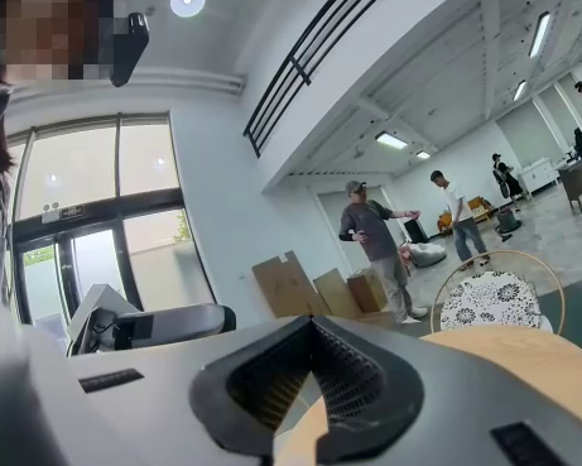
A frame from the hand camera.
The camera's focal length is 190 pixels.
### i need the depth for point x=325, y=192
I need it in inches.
151.3 in

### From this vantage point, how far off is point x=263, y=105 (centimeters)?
271.1 cm

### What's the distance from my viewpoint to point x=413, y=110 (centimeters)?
238.7 cm

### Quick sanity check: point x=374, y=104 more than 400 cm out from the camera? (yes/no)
No

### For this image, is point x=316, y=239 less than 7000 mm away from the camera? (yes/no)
Yes

